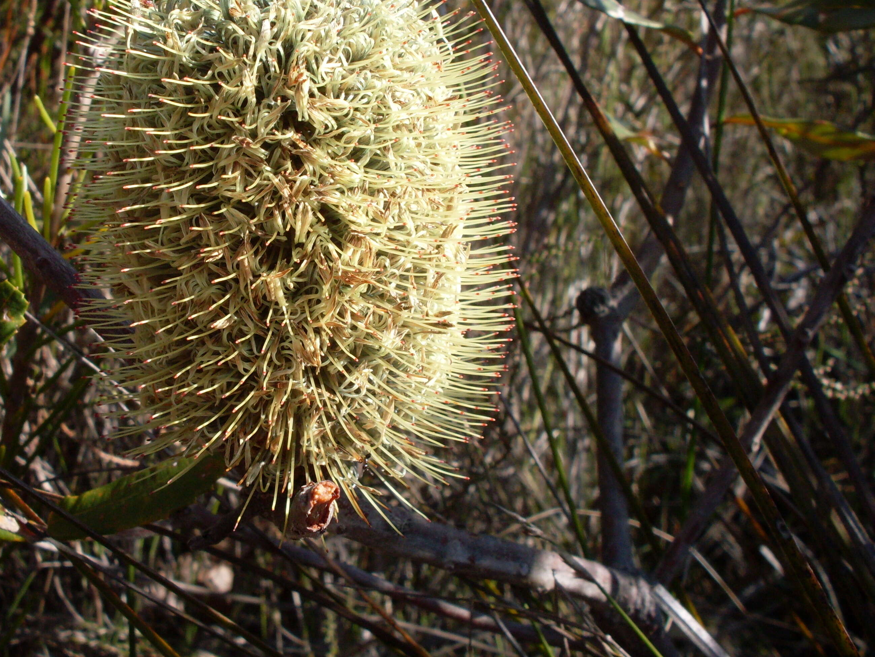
The camera is separated from the serrated green leaf at (139,496) by 0.17 m.
